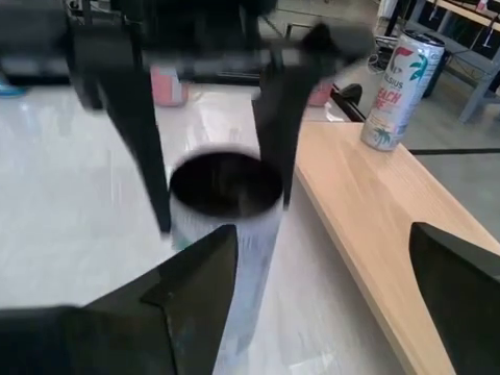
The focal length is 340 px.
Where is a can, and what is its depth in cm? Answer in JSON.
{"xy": [419, 51], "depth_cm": 40.2}
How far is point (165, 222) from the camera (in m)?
0.17
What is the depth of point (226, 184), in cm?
17.5
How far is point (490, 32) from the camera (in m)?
3.11
